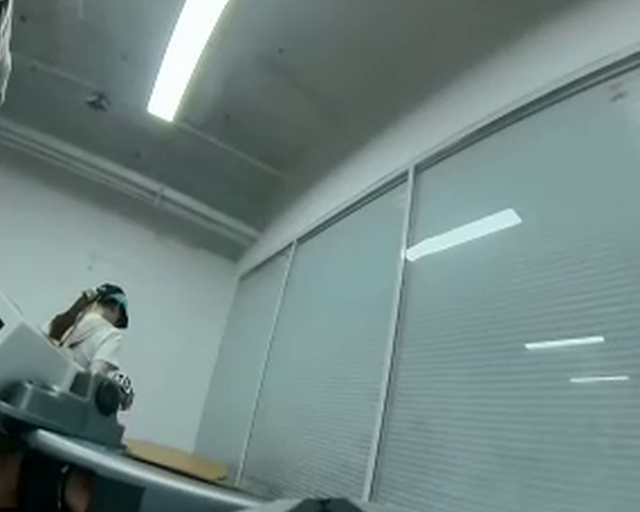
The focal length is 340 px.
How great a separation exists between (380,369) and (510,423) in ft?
1.86

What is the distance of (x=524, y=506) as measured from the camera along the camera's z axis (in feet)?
2.02

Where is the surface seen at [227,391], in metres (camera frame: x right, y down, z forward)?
(-0.721, 1.024, 2.410)

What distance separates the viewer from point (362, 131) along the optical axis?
2320 millimetres

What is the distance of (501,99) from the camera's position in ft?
4.40

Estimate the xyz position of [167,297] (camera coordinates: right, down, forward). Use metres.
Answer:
(-1.385, 0.340, 2.923)

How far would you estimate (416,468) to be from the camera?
92.2cm

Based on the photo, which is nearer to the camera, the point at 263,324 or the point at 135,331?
the point at 263,324

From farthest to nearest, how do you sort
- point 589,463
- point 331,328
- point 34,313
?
point 34,313
point 331,328
point 589,463

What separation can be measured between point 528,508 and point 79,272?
10.862 ft

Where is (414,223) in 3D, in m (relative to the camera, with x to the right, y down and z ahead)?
(0.416, -0.152, 1.493)

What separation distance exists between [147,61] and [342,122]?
5.358ft

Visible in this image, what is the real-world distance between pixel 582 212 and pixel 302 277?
1.60 metres

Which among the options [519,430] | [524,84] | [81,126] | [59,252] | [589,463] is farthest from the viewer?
[81,126]

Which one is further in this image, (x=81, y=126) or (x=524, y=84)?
(x=81, y=126)

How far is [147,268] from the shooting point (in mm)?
2921

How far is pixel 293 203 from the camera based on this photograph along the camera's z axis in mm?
2809

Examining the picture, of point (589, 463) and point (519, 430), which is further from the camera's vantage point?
point (519, 430)

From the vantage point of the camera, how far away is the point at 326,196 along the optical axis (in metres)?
2.33

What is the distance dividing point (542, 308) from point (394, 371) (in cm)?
58.3

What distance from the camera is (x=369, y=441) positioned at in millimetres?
1128

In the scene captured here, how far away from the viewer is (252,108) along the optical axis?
2908 millimetres

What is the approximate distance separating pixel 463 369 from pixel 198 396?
2.50 metres
